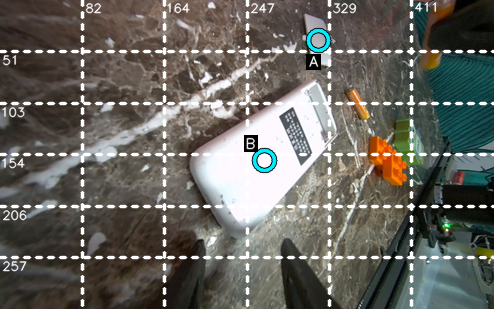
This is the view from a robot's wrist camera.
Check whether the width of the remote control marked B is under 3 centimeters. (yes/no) No.
